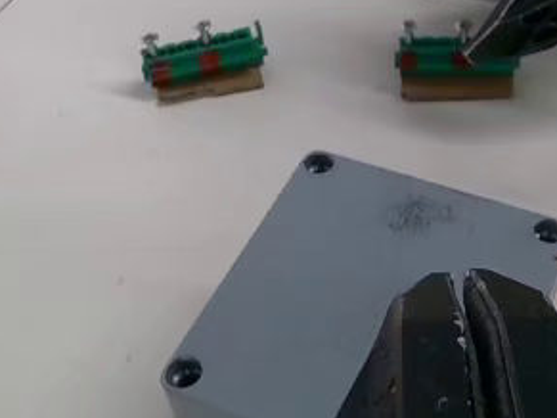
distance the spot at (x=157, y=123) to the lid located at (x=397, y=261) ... 15 centimeters
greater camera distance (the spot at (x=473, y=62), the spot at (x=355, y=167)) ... the spot at (x=473, y=62)
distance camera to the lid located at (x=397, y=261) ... 18 centimeters
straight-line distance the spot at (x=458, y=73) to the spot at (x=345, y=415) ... 24 centimeters
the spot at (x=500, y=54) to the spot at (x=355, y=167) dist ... 10 centimeters
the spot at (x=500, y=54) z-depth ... 27 centimeters
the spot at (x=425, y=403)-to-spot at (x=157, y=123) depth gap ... 24 centimeters
